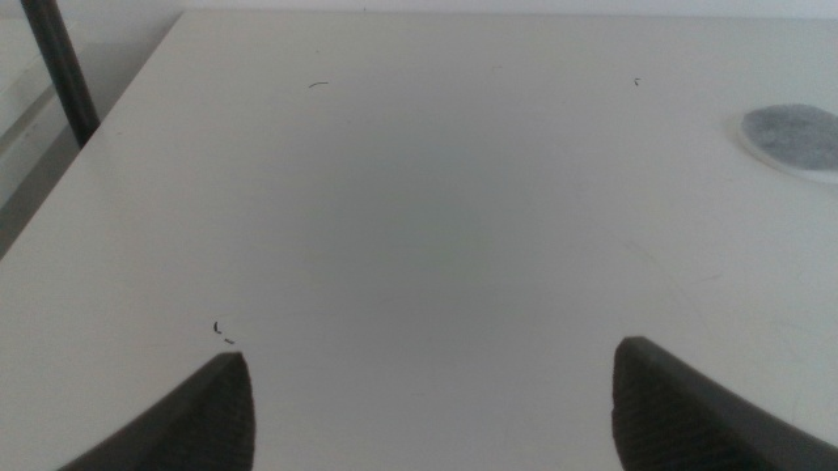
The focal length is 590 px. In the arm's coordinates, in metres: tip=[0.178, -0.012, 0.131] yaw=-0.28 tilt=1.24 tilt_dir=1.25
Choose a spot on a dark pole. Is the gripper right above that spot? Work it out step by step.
Dark pole: at (59, 72)
Where the gripper would land: below the picture
Gap right in the picture: about -0.225 m
Gap up in the picture: about 0.292 m
Picture right, in the arm's axes = (cos(yaw), sin(yaw)) = (cos(-0.28), sin(-0.28)) = (0.961, -0.276)
Picture up, in the arm's axes = (-sin(yaw), cos(yaw)) = (0.276, 0.961)
Move = gap right * picture right + gap up * picture up = -0.225 * (0.961, -0.276) + 0.292 * (0.276, 0.961) = (-0.136, 0.343) m
New position = tip + move = (0.178, -0.012) + (-0.136, 0.343) = (0.042, 0.331) m
Distance to move = sqrt((-0.136)^2 + 0.343^2) = 0.369 m
Lined up (within 0.02 m)? 0.369 >= 0.02, so no
